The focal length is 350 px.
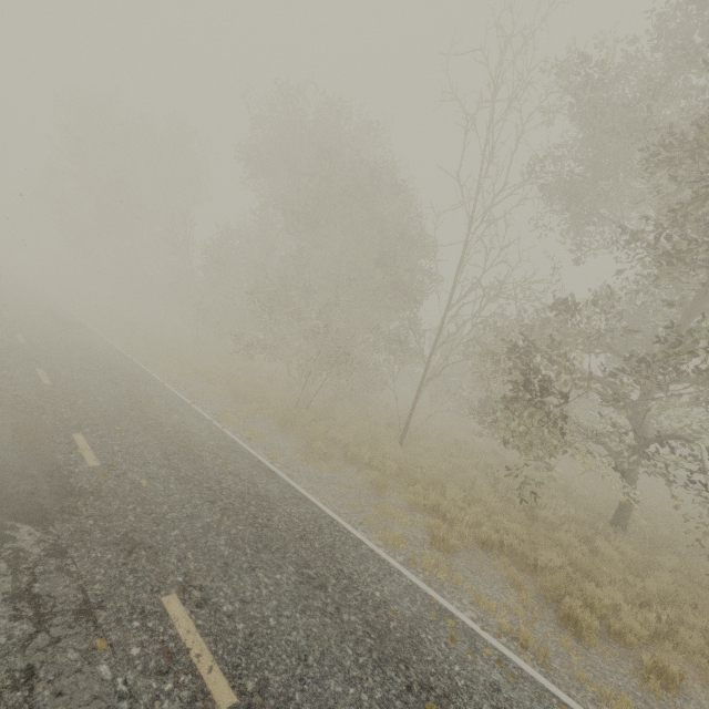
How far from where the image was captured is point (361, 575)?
5.74 meters

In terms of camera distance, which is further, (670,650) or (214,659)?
(670,650)

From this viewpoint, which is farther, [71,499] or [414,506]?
[414,506]

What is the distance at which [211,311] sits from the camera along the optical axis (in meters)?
23.2

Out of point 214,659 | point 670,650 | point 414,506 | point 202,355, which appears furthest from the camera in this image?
point 202,355

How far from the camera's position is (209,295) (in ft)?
80.5

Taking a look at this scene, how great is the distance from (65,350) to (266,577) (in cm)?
1329

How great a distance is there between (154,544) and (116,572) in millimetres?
636

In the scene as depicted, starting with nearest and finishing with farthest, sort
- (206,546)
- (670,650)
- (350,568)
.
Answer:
(206,546) → (350,568) → (670,650)

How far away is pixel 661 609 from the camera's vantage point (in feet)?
24.8

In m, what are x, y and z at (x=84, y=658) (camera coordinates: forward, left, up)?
(3.37, 2.56, -2.89)

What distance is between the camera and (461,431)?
1994 centimetres

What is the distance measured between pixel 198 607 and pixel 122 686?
1.04m

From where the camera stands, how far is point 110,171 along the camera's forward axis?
30.4m

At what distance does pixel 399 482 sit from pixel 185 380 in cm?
992

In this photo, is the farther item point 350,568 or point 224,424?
point 224,424

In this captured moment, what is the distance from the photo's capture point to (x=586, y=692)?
498cm

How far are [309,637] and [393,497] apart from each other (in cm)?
549

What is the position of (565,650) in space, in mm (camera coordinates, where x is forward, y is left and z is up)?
(5684, -3384, -4751)

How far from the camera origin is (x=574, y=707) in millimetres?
4504

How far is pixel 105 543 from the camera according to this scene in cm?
480

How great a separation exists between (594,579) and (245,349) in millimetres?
16683

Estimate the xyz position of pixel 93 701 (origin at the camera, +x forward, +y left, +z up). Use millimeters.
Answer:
(3059, 2251, -2996)
